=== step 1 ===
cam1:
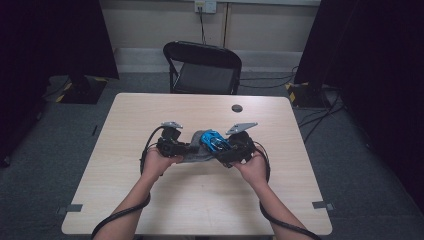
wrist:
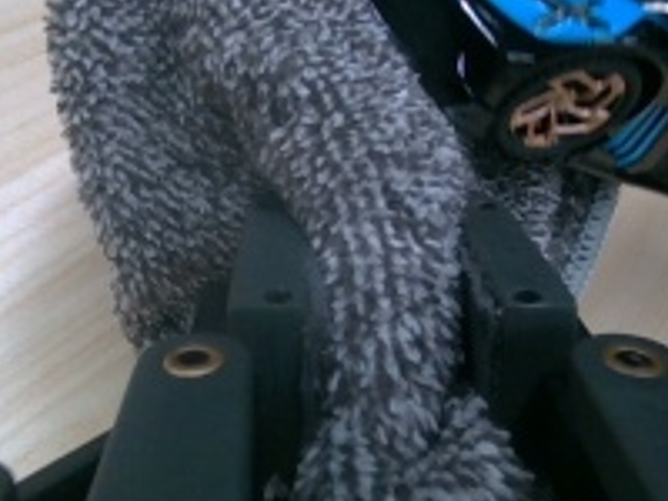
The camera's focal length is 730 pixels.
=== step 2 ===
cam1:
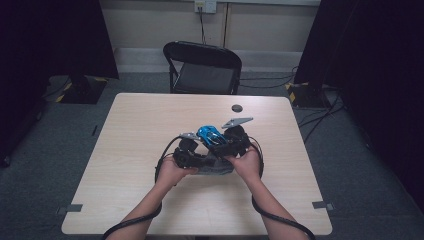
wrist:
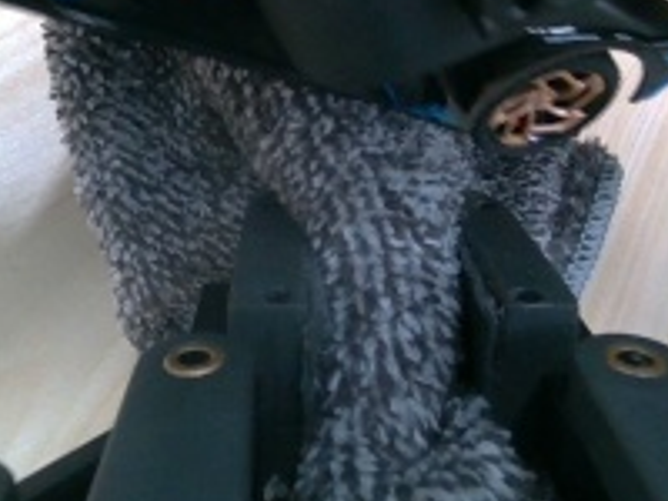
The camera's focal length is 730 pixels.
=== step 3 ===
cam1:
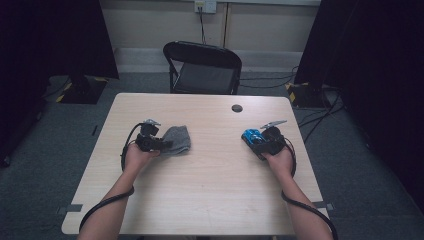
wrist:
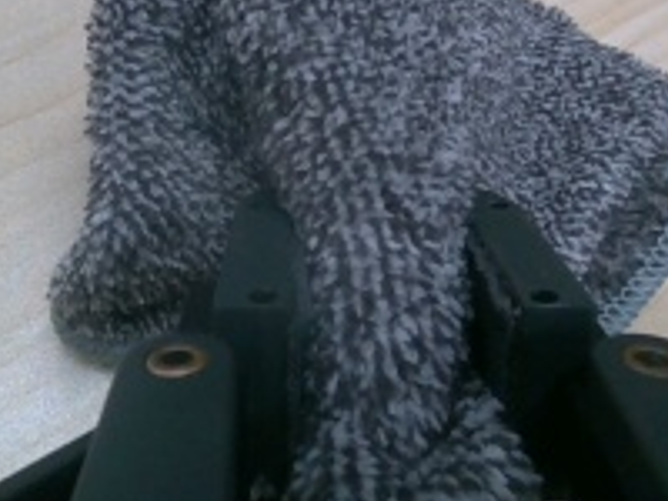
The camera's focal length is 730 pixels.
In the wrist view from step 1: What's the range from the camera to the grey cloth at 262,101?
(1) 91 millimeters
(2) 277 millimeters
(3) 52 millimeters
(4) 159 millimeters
1

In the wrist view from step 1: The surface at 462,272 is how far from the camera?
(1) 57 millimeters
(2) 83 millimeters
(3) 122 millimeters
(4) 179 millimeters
2

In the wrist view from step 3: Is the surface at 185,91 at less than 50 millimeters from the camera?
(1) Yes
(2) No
2

